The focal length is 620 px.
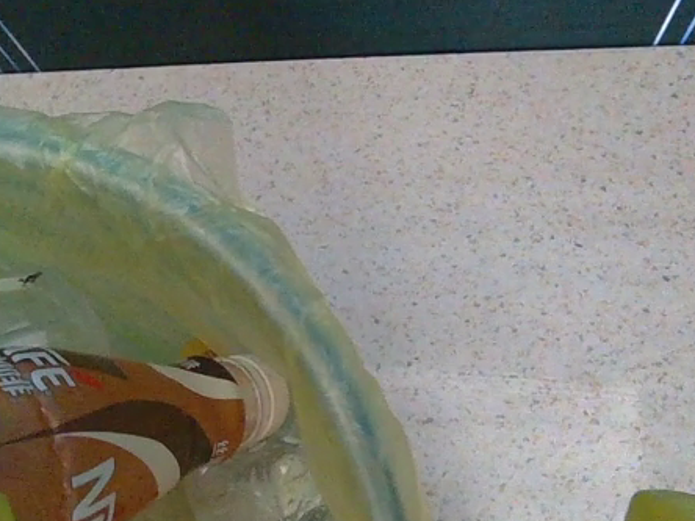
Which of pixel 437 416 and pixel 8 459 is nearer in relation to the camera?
pixel 8 459

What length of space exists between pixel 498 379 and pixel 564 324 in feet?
0.186

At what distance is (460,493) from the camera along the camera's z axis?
0.372 meters

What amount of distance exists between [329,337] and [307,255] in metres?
0.310

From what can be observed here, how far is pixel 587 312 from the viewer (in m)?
0.407

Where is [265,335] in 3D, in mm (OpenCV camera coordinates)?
(-18, 16, 132)

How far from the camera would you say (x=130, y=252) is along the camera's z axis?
163 millimetres

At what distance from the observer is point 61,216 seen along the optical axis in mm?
157

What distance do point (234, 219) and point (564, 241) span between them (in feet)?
1.087

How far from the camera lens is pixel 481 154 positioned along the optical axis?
0.456 m

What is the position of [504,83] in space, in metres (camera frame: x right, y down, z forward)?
(0.117, -0.132, 0.476)

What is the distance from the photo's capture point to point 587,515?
36.2 centimetres

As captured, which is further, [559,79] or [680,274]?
[559,79]

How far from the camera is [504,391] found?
1.289ft

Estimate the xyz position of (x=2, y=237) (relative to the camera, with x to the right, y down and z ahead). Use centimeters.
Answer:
(-9.9, -0.7, 17.0)

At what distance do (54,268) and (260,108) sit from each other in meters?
0.326

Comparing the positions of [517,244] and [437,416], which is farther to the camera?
[517,244]

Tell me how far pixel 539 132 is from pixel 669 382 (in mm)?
193

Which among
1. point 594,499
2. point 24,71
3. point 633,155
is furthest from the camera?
point 24,71

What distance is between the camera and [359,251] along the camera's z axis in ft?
1.434

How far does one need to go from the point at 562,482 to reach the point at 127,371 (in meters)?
0.298

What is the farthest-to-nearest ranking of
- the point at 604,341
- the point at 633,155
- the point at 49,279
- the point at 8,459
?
the point at 633,155, the point at 604,341, the point at 49,279, the point at 8,459

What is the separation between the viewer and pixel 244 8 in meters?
0.455
